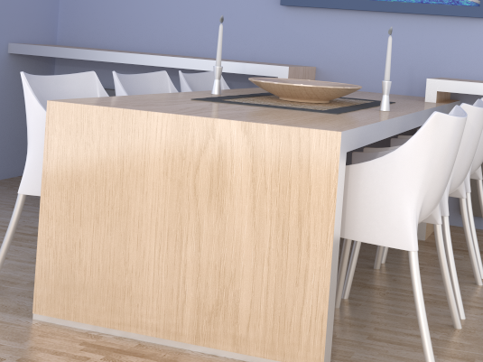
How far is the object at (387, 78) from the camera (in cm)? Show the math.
Edge pixels: (388, 29), (385, 111)
Actual span ≈ 33.6 cm
Span in the image = sqrt((388 - 385)^2 + (111 - 29)^2) = 82 px
Focal length ≈ 800 px
Distance = focal length * actual span / span in the image = 800 * 33.6 / 82 = 327.8 cm
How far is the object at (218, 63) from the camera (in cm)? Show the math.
Edge pixels: (223, 18), (215, 95)
Actual span ≈ 34.0 cm
Span in the image = sqrt((223 - 215)^2 + (95 - 18)^2) = 77 px
Distance = focal length * actual span / span in the image = 800 * 34.0 / 77 = 353.2 cm
